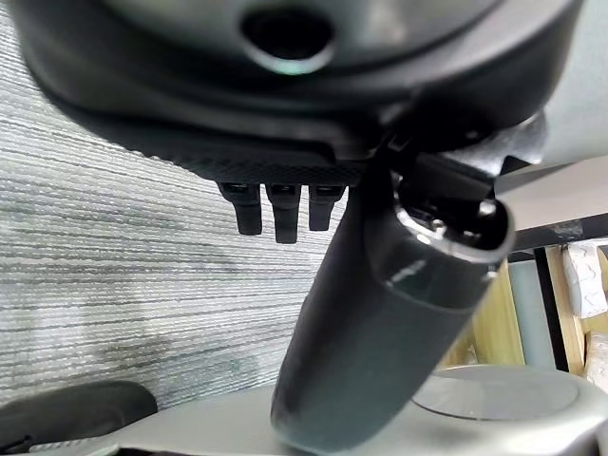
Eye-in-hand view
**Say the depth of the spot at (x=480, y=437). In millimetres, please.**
113 mm

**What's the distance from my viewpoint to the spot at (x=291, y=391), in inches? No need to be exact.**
3 in

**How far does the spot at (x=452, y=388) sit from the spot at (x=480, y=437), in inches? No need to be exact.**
1 in

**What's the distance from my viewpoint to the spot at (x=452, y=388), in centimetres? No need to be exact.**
14 cm

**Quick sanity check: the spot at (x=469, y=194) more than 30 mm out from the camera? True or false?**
true

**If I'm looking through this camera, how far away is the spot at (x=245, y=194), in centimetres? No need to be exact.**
13 cm

